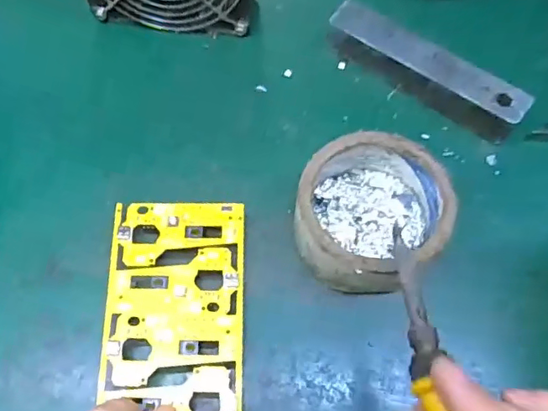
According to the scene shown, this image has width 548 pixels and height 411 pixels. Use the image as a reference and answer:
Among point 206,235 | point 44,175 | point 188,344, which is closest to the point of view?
point 188,344

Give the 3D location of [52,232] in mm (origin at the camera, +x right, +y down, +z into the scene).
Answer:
(-146, 18, 333)

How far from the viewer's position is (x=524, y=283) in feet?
1.10

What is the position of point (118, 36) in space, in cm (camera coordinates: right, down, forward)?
(-12.1, -12.8, 41.0)

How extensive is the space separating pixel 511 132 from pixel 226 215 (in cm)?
19.9

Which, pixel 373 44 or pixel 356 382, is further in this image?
pixel 373 44

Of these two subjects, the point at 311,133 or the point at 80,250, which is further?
the point at 311,133

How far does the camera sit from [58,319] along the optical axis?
1.019 ft

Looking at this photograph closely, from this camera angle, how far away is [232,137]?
0.37 meters

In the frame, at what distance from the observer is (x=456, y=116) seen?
0.38m

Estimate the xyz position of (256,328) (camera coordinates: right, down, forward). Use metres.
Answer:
(-0.012, 0.074, 0.313)

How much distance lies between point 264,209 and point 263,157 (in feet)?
0.13

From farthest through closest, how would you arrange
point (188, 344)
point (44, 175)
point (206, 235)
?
1. point (44, 175)
2. point (206, 235)
3. point (188, 344)

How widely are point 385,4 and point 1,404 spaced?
385mm

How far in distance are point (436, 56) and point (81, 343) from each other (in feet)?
0.97

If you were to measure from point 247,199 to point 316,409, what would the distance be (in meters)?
0.14

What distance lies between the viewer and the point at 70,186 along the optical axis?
1.149 ft

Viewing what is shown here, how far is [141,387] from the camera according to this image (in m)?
0.28

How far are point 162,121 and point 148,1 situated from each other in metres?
0.08

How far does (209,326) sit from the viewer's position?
0.965 ft

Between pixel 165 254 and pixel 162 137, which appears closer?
pixel 165 254

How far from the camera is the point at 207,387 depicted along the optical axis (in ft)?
0.92

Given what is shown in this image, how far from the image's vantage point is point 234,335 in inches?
11.55
